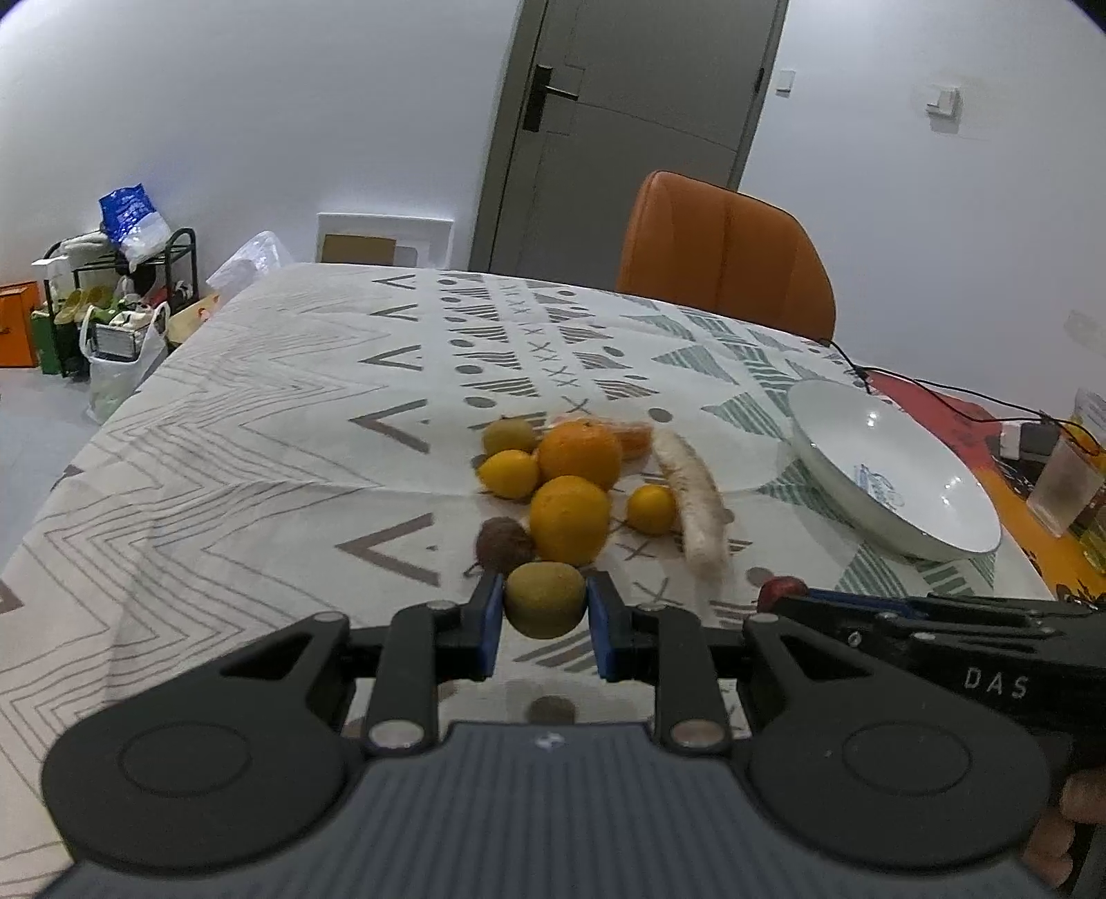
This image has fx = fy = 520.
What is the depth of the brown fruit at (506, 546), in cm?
20.1
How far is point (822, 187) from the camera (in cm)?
117.5
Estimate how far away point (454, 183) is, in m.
1.446
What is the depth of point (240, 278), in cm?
126.4
